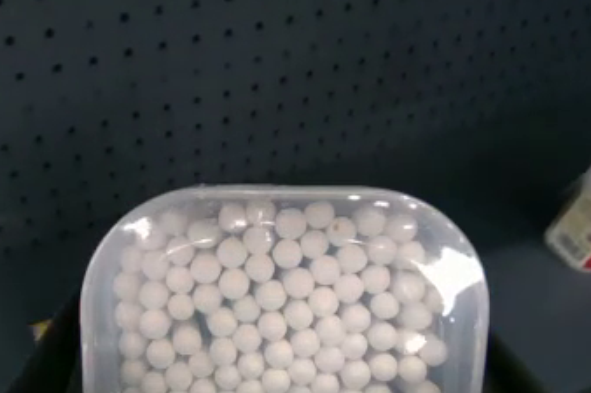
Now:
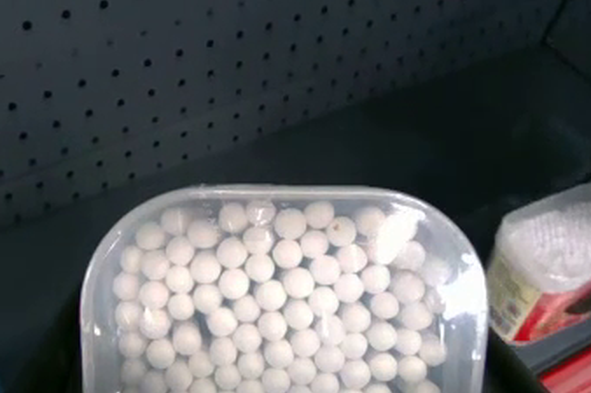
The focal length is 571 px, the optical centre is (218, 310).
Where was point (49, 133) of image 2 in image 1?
[298, 108]
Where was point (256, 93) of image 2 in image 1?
[452, 92]
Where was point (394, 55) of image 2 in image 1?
[560, 70]
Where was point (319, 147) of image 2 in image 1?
[494, 144]
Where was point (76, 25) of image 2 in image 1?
[352, 17]
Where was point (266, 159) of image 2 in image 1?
[450, 151]
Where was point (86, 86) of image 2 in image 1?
[339, 70]
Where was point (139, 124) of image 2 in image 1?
[362, 109]
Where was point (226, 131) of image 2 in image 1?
[420, 124]
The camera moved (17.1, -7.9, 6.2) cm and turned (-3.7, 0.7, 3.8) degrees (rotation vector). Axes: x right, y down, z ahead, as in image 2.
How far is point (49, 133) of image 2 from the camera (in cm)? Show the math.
In image 1: (298, 108)
Lens distortion: small
With the camera's turn undone = (298, 108) rotated by (3.7, -0.7, -3.8) degrees = (278, 61)
Parallax in x = 278 − 49 = 229 px
Pixels from centre = 278 − 218 = 60 px
Depth = (focal length × move right − pixels from centre × move ahead) ÷ parallax = (571 × 17.1 − 60 × 6.2) ÷ 229 = (9764.1 − 372) ÷ 229 = 9392.1 ÷ 229 = 41.0 cm
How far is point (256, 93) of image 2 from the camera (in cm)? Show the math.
In image 1: (452, 92)
Lens distortion: small
With the camera's turn undone = (452, 92) rotated by (3.7, -0.7, -3.8) degrees = (434, 34)
Parallax in x = 434 − 256 = 178 px
Pixels from centre = 434 − 218 = 216 px
Depth = (focal length × move right − pixels from centre × move ahead) ÷ parallax = (571 × 17.1 − 216 × 6.2) ÷ 178 = (9764.1 − 1339.2) ÷ 178 = 8424.9 ÷ 178 = 47.3 cm
